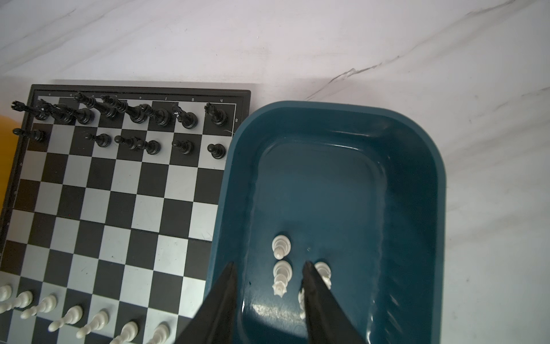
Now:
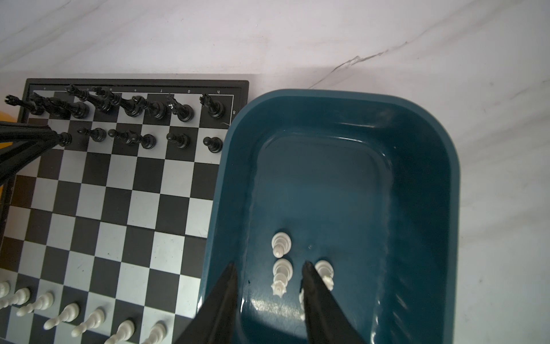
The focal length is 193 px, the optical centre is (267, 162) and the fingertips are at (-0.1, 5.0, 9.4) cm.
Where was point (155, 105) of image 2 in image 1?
[160, 112]
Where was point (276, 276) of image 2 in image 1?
[277, 277]
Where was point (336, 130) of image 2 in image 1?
[333, 138]
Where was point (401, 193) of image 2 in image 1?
[393, 198]
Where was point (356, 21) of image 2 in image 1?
[352, 36]
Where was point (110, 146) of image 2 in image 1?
[115, 151]
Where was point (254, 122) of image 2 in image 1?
[256, 131]
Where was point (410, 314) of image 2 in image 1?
[402, 312]
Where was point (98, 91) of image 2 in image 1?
[106, 99]
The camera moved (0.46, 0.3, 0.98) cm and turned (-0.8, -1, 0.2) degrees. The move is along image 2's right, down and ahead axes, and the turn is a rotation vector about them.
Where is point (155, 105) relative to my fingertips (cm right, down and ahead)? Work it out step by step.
In image 1: (160, 112)
Lens distortion: small
Without the rotation = (160, 112) rotated by (0.8, 1, -0.2) degrees = (164, 110)
Disparity in x = 164 - 155 = 9 px, too small to triangulate
Depth: about 21.0 cm
Right of the camera: about -12.2 cm
Down from the camera: about -5.9 cm
From the fingertips = (right, down, depth) - fingertips = (-12.2, -5.9, 21.0) - (-0.1, 5.0, 9.4) = (-12.1, -10.9, 11.6) cm
Is that point where the fingertips would close? no
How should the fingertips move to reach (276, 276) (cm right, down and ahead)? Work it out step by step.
In image 1: (277, 277)
Lens distortion: small
Without the rotation = (277, 277) rotated by (0.8, 1, -0.2) degrees = (281, 273)
Disparity in x = 281 - 276 = 5 px, too small to triangulate
Depth: about 17.1 cm
Right of the camera: about 0.8 cm
Down from the camera: about 9.5 cm
From the fingertips = (right, down, depth) - fingertips = (0.8, 9.5, 17.1) - (-0.1, 5.0, 9.4) = (0.9, 4.5, 7.7) cm
Is that point where the fingertips would close? no
